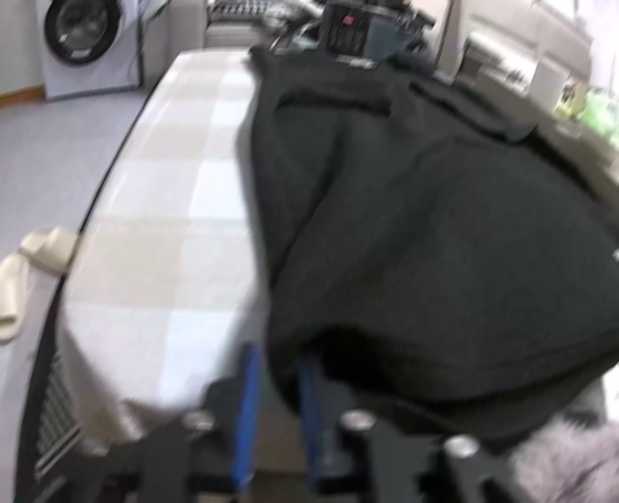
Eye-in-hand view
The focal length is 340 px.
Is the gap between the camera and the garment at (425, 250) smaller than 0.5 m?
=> Yes.
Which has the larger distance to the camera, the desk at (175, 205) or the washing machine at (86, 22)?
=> The washing machine.
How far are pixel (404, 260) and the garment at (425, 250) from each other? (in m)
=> 0.023 m.
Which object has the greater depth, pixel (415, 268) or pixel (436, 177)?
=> Pixel (436, 177).
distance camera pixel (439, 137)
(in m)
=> 0.380 m.
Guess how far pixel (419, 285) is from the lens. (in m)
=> 0.183 m.
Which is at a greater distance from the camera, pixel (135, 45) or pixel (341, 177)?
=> Pixel (135, 45).
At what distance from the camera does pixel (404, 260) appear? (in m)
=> 0.194 m.
